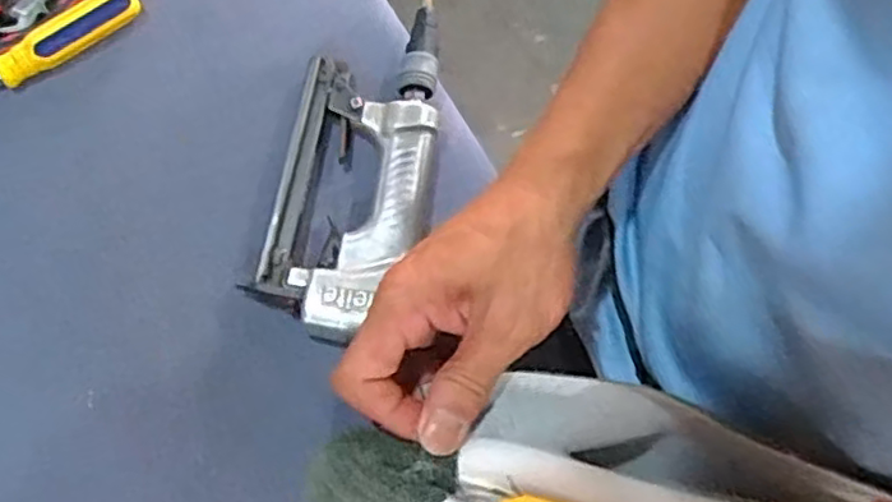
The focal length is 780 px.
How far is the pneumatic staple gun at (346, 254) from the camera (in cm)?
54.1
